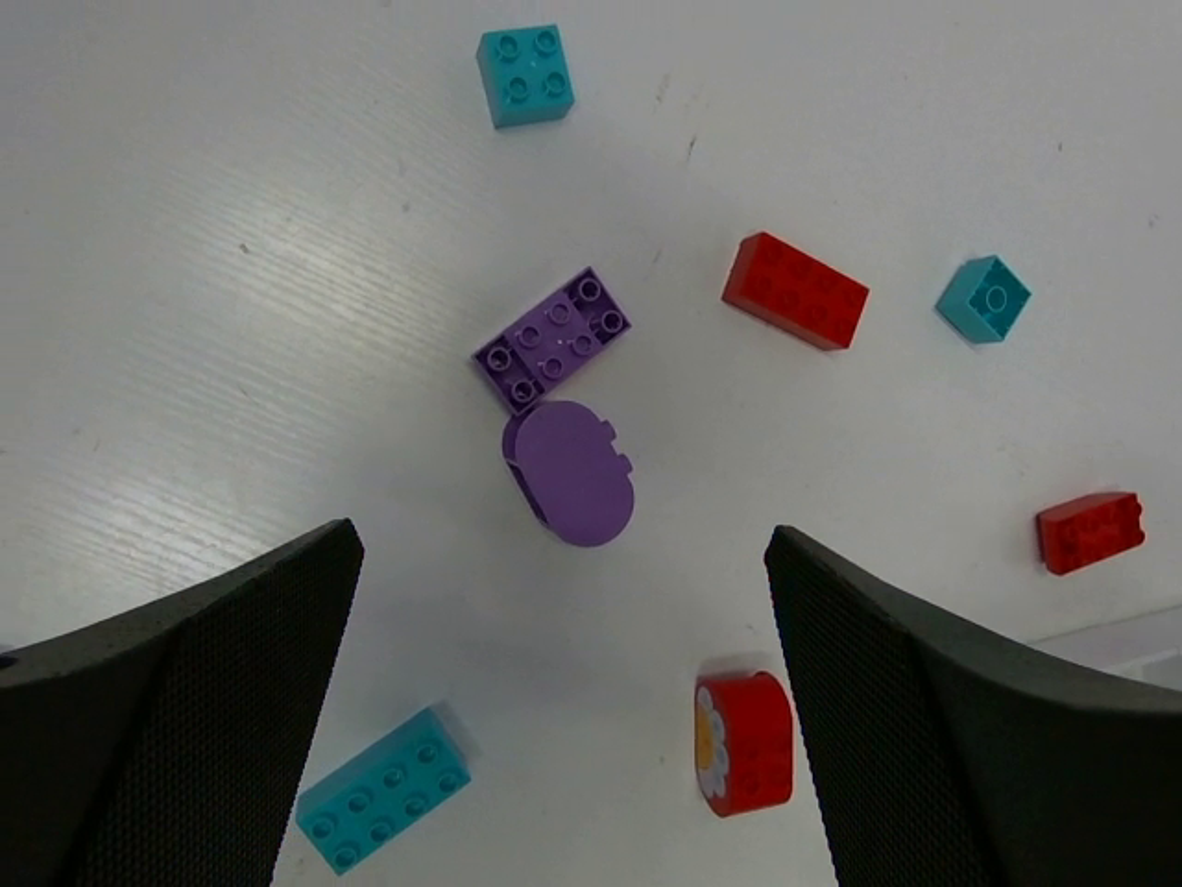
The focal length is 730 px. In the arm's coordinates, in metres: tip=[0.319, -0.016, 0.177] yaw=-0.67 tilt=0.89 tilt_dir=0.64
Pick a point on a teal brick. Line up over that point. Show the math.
Teal brick: pixel (381, 789)
Where the gripper would land: (457, 476)
Error right in the image: about -0.032 m
Error up in the image: about -0.125 m
Image right, in the arm's axes = (cos(yaw), sin(yaw)) = (cos(-0.67), sin(-0.67)) = (0.784, -0.621)
Image up, in the arm's axes = (-sin(yaw), cos(yaw)) = (0.621, 0.784)
Move = error right * image right + error up * image up = -0.032 * (0.784, -0.621) + (-0.125) * (0.621, 0.784) = (-0.103, -0.078) m
Goal = tip + move = (0.319, -0.016) + (-0.103, -0.078) = (0.216, -0.094) m
Length of the move = sqrt((-0.103)^2 + (-0.078)^2) = 0.129 m
Already lined up (within 0.02 m)? 0.129 >= 0.02, so no
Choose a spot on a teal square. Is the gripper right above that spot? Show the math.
Teal square: pixel (523, 74)
Where the gripper would land: (457, 476)
Error right in the image: about 0.022 m
Error up in the image: about 0.163 m
Image right, in the arm's axes = (cos(yaw), sin(yaw)) = (cos(-0.67), sin(-0.67)) = (0.784, -0.621)
Image up, in the arm's axes = (-sin(yaw), cos(yaw)) = (0.621, 0.784)
Move = error right * image right + error up * image up = 0.022 * (0.784, -0.621) + 0.163 * (0.621, 0.784) = (0.118, 0.114) m
Goal = tip + move = (0.319, -0.016) + (0.118, 0.114) = (0.437, 0.098) m
Length of the move = sqrt(0.118^2 + 0.114^2) = 0.164 m
Lined up (within 0.02 m)? 0.164 >= 0.02, so no
